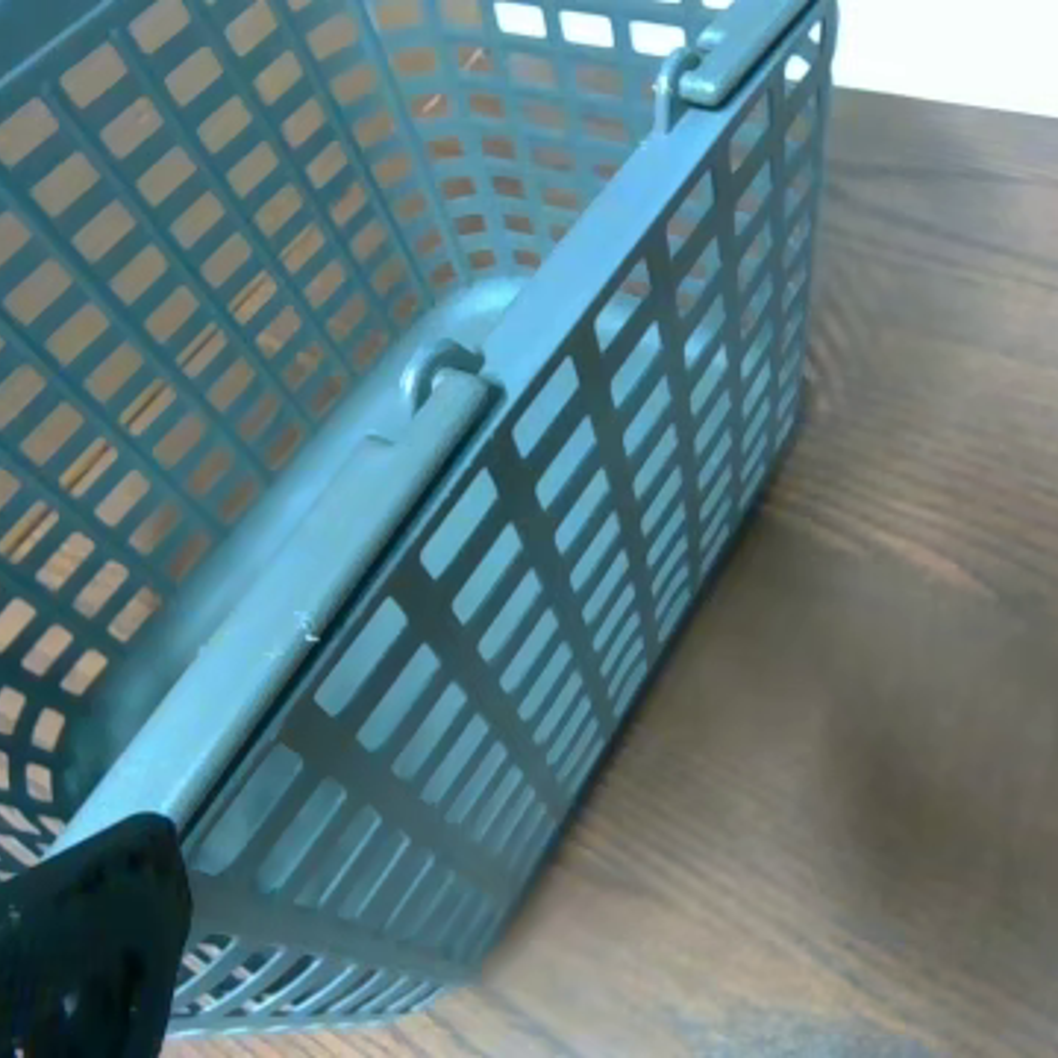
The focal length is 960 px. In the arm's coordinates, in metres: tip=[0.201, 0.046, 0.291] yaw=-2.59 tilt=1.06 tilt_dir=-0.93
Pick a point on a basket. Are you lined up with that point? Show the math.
Basket: pixel (248, 312)
Going straight down, the gripper lands: below the picture
Error right in the picture: about -0.216 m
Error up in the picture: about 0.314 m
Picture right, in the arm's axes = (cos(yaw), sin(yaw)) = (cos(-2.59), sin(-2.59)) = (-0.852, -0.524)
Picture up, in the arm's axes = (-sin(yaw), cos(yaw)) = (0.524, -0.852)
Move = error right * picture right + error up * picture up = -0.216 * (-0.852, -0.524) + 0.314 * (0.524, -0.852) = (0.349, -0.154) m
Target = tip + move = (0.201, 0.046) + (0.349, -0.154) = (0.550, -0.108) m
Length of the move = sqrt(0.349^2 + (-0.154)^2) = 0.381 m
Lined up (within 0.02 m)? 0.381 >= 0.02, so no
